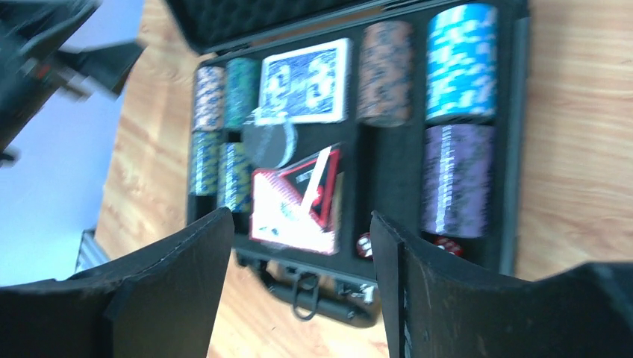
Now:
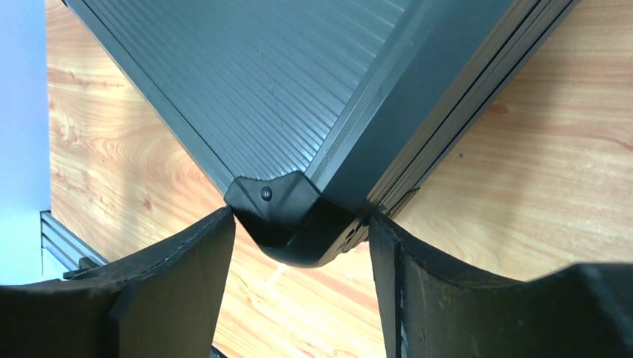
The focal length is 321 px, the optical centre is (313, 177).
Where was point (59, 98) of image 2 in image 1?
[128, 145]
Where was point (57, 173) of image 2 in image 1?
[110, 207]
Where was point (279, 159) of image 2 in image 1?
out of view
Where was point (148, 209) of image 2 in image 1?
hidden
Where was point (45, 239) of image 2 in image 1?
[82, 255]
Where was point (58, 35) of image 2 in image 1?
[140, 92]
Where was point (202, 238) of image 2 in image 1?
on the gripper
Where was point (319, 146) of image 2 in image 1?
out of view
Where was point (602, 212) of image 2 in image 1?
out of view
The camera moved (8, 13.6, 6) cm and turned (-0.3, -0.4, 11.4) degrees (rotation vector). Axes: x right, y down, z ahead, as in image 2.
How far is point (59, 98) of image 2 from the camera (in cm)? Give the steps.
In image 1: (128, 145)
Lens distortion: small
With the camera's turn undone = (128, 145) rotated by (0.3, 0.4, -11.4) degrees = (128, 180)
Parallax in y = 180 - 98 = 82 px
Pixels from centre = 180 - 177 = 3 px
Depth = (focal length * move down - pixels from centre * move ahead) / parallax = (321 * 13.6 - 3 * 6) / 82 = (4365.6 - 18) / 82 = 4347.6 / 82 = 53.0 cm
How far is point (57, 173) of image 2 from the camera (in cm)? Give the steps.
In image 1: (110, 207)
Lens distortion: small
With the camera's turn undone = (110, 207) rotated by (0.3, 0.4, -11.4) degrees = (123, 244)
Parallax in y = 244 - 173 = 71 px
Pixels from centre = 244 - 177 = 67 px
Depth = (focal length * move down - pixels from centre * move ahead) / parallax = (321 * 13.6 - 67 * 6) / 71 = (4365.6 - 402) / 71 = 3963.6 / 71 = 55.8 cm
